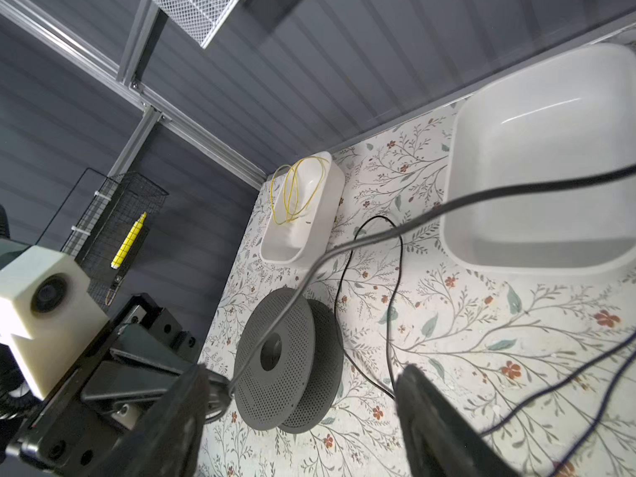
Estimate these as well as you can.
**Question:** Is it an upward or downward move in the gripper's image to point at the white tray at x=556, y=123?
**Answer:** Up.

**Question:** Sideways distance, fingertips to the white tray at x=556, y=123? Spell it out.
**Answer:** Thirty-two centimetres right.

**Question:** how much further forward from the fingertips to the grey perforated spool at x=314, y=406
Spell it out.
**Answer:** Twenty centimetres.

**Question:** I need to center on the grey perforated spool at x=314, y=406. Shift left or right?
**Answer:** Right.

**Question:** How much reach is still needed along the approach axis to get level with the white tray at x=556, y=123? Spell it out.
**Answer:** Twenty-nine centimetres.

